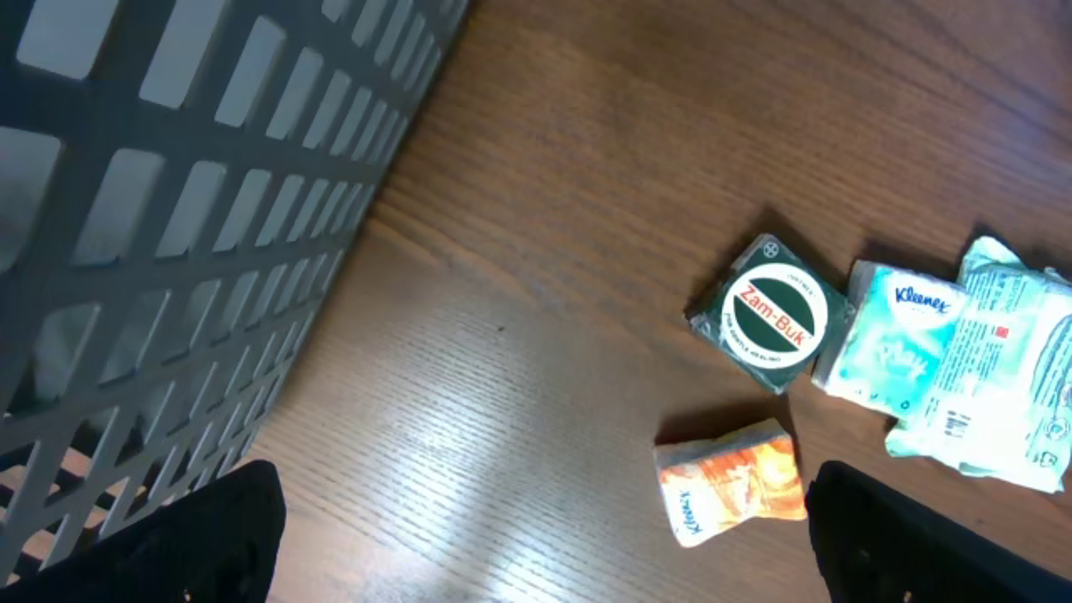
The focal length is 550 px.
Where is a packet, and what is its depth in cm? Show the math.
Pixel: (727, 476)
Edge pixels: (663, 499), (797, 467)
Size in pixels = sqrt((797 - 663)**2 + (499 - 467)**2) = 138 px
Real size ~ 7.3 cm
Distance from the camera = focal length * real size / size in pixels = 550 * 7.3 / 138 = 29.1 cm
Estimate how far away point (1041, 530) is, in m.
0.31
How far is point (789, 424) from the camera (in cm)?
31.7
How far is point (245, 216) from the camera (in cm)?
17.3
